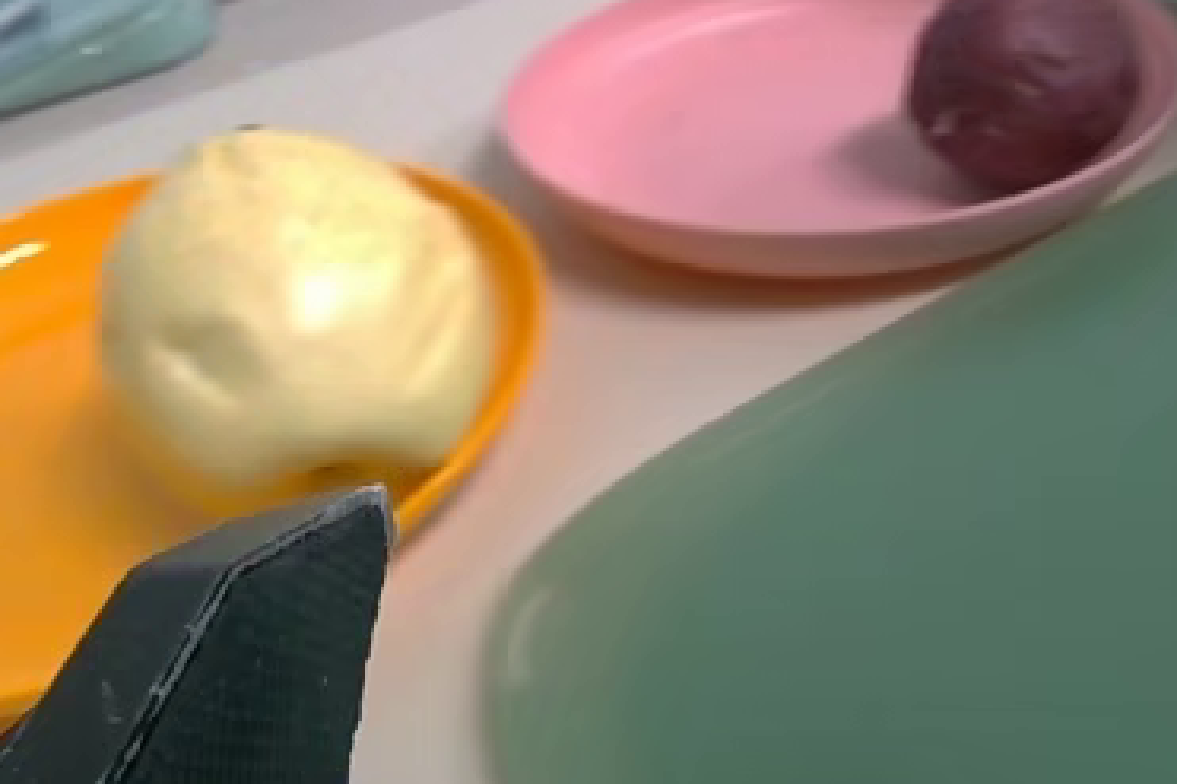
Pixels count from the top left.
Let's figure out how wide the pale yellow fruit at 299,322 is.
Approx. 73mm.
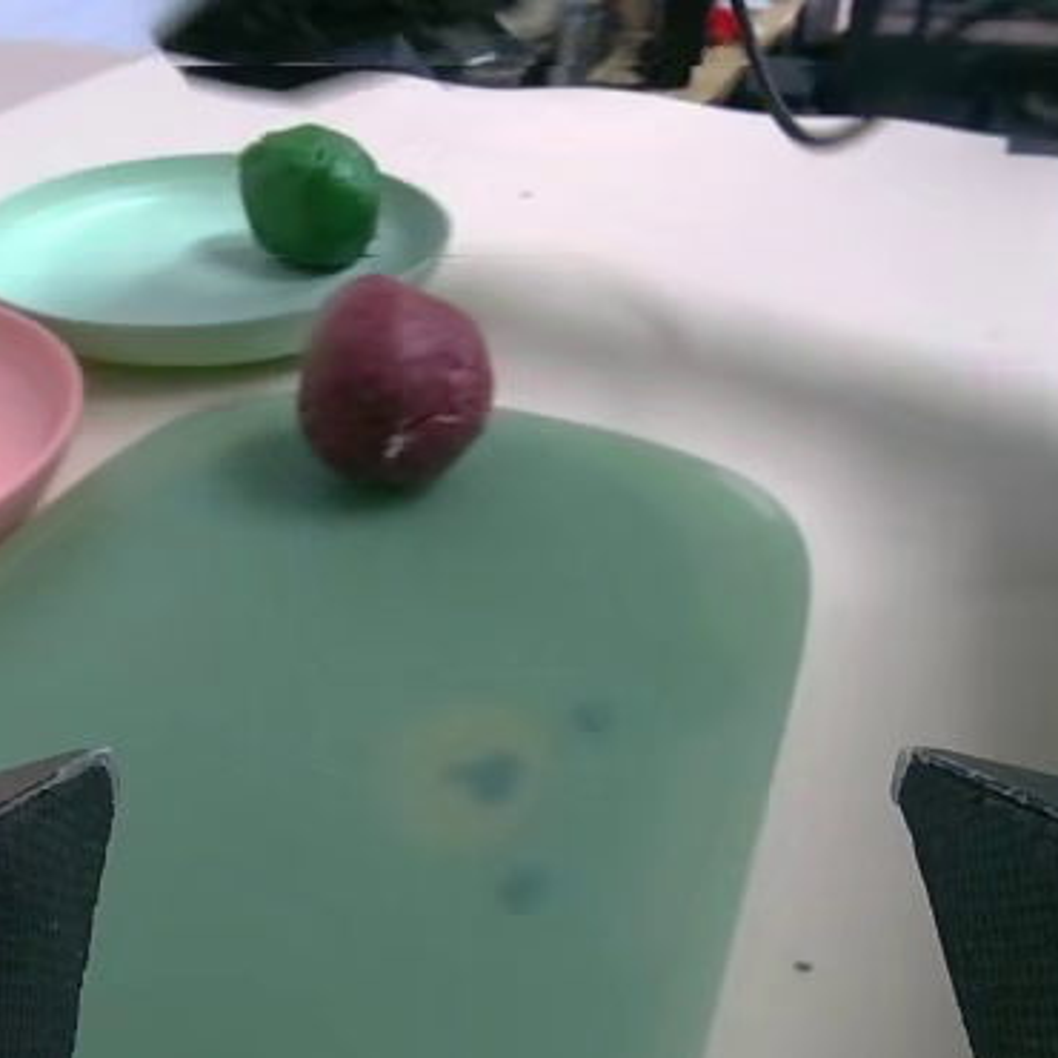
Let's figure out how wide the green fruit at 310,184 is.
Approx. 55mm.
